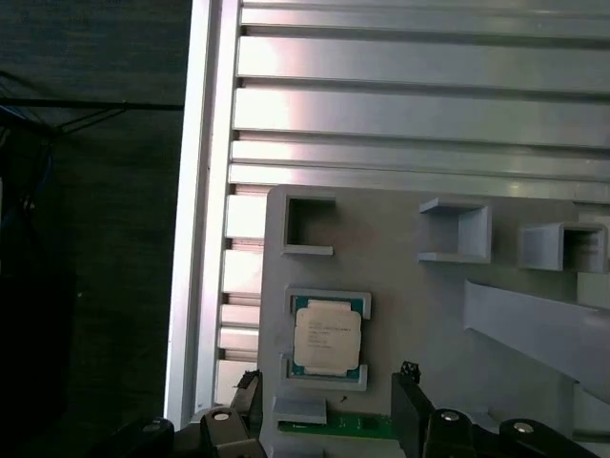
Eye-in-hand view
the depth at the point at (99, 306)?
44.2 inches.
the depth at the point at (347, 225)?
10.5 inches.
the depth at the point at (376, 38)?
10.9 inches.
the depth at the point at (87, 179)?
45.2 inches.
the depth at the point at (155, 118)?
45.0 inches.
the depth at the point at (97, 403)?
43.7 inches.
